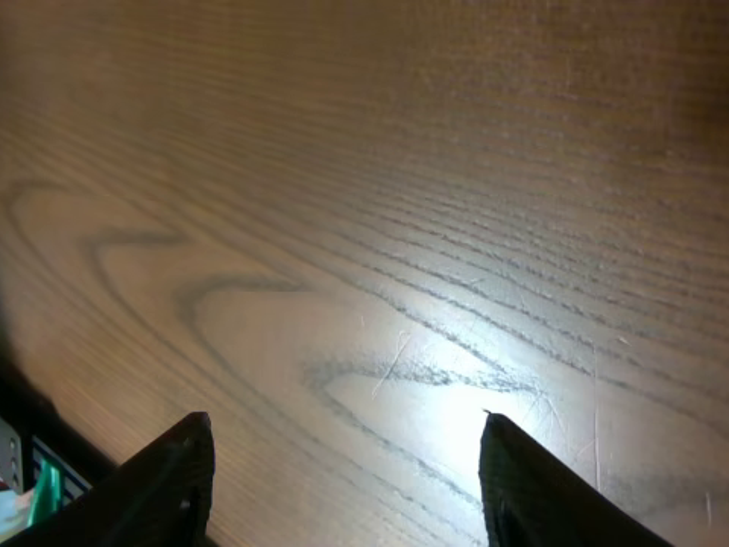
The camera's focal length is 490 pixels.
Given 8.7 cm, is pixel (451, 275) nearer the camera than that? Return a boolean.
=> False
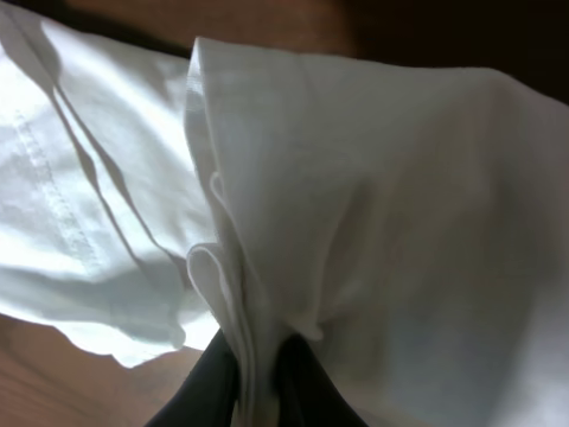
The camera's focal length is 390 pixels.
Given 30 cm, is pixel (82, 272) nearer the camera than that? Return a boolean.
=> True
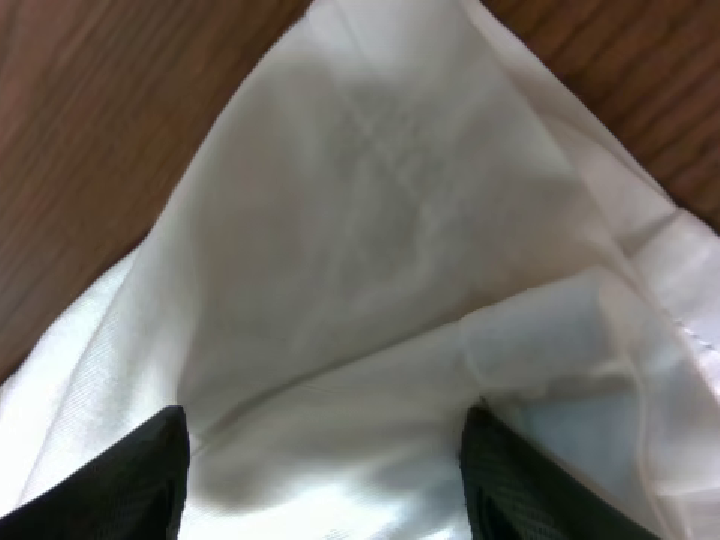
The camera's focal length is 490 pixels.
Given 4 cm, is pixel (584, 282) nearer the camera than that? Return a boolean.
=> False
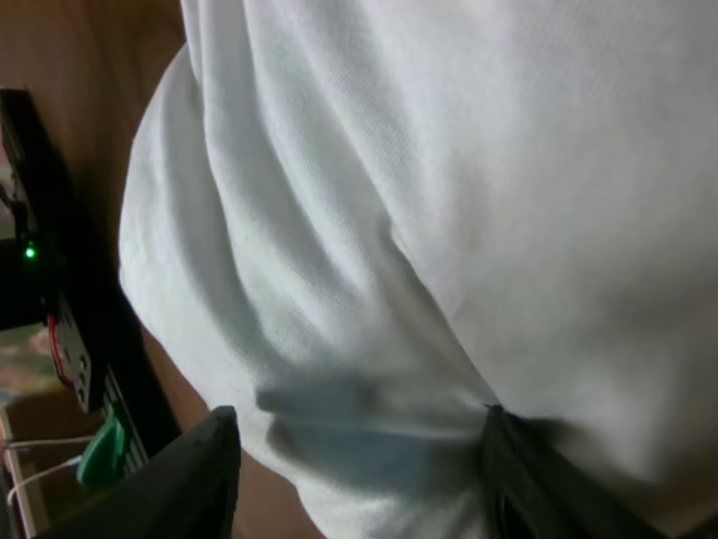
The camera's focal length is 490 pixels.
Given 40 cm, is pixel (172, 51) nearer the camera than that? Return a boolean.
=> True
